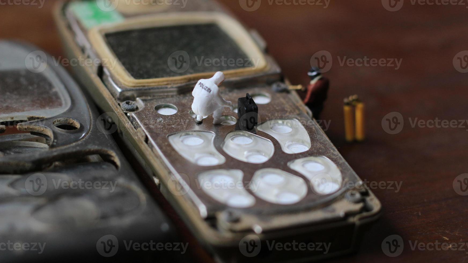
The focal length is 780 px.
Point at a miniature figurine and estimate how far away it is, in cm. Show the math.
Pixel: (209, 98)
Edges: (201, 122), (216, 72)
Apparent span = sqrt((216 - 201)^2 + (122 - 72)^2) = 52 px
True span ≈ 1.4 cm
Distance = focal length * true span / apparent span = 780 * 1.4 / 52 = 21.0 cm
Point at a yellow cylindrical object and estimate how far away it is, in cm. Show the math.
Pixel: (360, 121)
Edges: (359, 101), (361, 141)
Apparent span = sqrt((361 - 359)^2 + (141 - 101)^2) = 40 px
True span ≈ 1.2 cm
Distance = focal length * true span / apparent span = 780 * 1.2 / 40 = 23.4 cm
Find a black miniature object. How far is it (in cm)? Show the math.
Pixel: (247, 114)
Edges: (246, 93), (249, 132)
Apparent span = sqrt((249 - 246)^2 + (132 - 93)^2) = 39 px
True span ≈ 1.0 cm
Distance = focal length * true span / apparent span = 780 * 1.0 / 39 = 20.0 cm
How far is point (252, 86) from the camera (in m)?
0.225
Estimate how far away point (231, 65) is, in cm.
23.1
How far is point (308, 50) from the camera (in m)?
0.281
